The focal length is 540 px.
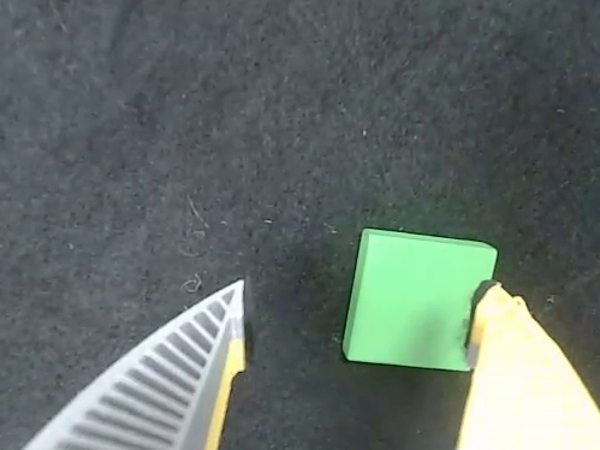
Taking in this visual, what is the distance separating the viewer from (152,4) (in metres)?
0.139

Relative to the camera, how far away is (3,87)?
138 millimetres

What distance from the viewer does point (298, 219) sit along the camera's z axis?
153 millimetres

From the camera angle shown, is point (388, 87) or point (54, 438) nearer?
point (54, 438)

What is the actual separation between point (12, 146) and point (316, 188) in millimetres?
81

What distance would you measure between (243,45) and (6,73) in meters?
0.061

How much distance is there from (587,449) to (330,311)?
85 millimetres

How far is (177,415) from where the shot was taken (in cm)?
8.9

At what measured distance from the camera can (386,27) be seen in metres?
0.146

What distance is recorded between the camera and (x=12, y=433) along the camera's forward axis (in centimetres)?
15.5

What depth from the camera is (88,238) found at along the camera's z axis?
5.80 inches

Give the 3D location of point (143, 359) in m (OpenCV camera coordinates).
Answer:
(-0.029, 0.025, 0.101)

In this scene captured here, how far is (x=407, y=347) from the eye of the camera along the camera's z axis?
0.509 ft

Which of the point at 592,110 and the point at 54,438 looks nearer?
the point at 54,438

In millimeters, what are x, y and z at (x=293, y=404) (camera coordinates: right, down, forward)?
(-2, 54, 163)

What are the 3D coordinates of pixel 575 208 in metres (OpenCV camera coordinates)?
(0.081, -0.005, 0.162)

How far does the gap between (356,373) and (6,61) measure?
12.8cm

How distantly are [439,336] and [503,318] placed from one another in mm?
37

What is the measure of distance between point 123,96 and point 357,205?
70 millimetres

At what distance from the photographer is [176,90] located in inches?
5.63
